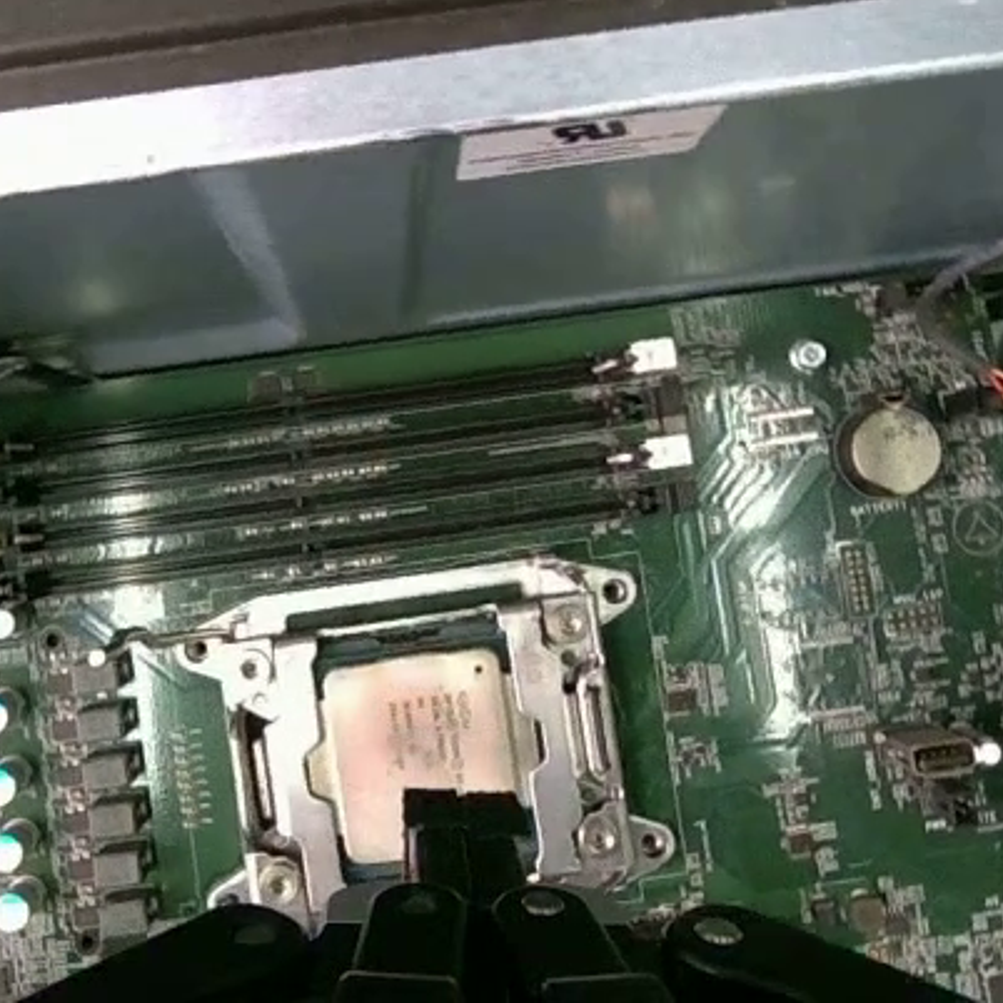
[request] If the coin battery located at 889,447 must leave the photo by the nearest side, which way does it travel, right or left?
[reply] right
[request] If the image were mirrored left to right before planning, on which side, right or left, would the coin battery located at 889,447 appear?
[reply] left
